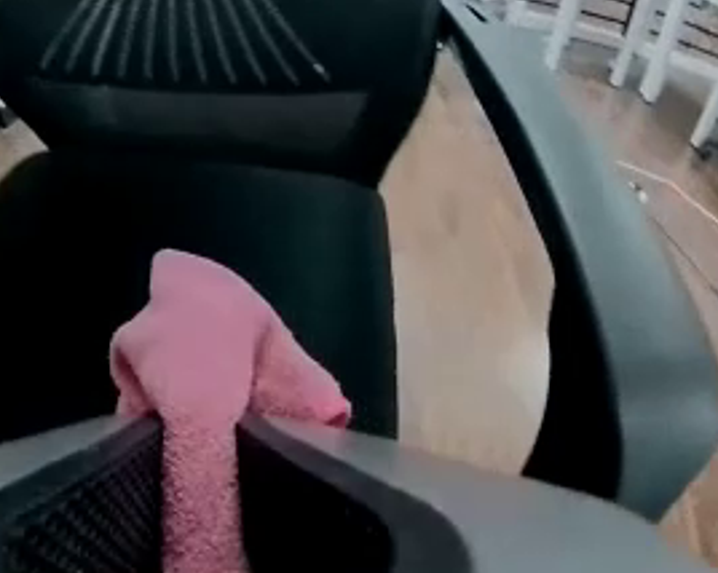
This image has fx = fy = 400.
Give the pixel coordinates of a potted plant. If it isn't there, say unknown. unknown
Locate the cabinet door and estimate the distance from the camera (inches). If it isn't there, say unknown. unknown
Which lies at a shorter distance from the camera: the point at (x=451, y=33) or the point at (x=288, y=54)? the point at (x=451, y=33)
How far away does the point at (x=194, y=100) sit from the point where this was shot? around 14.4 inches
